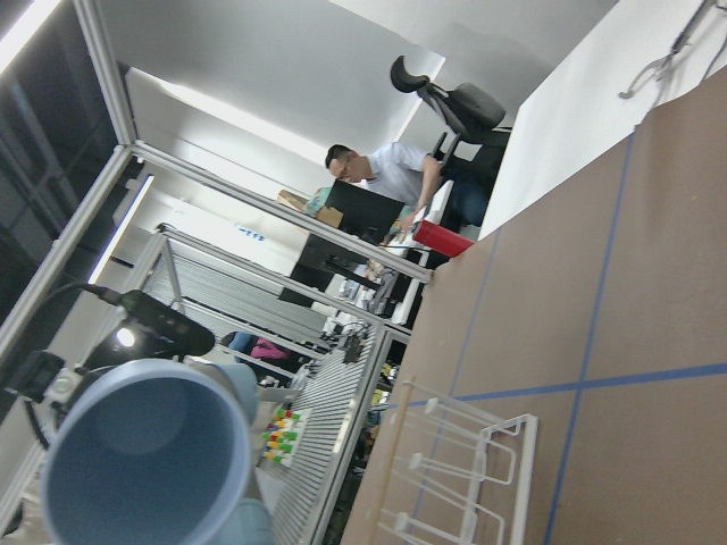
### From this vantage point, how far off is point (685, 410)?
50 cm.

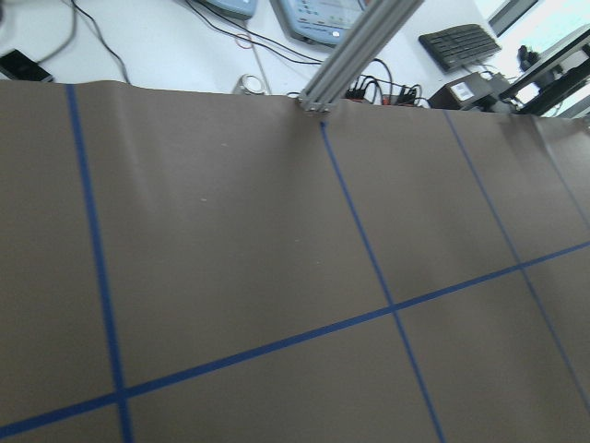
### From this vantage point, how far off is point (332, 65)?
69 cm.

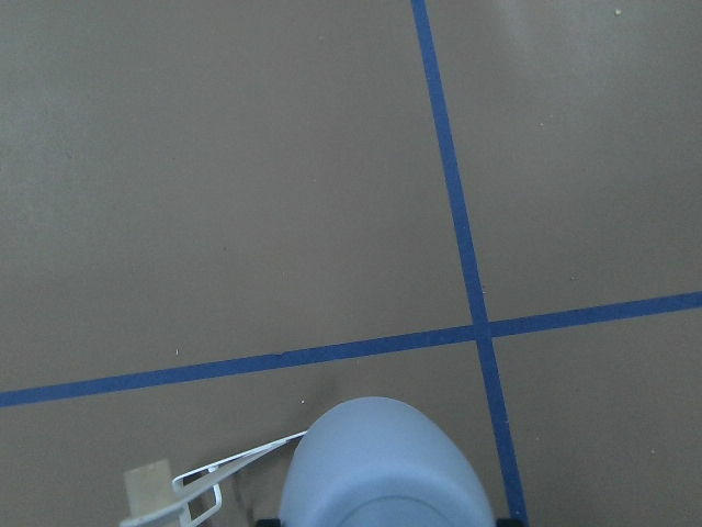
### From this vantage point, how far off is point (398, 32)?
38 cm.

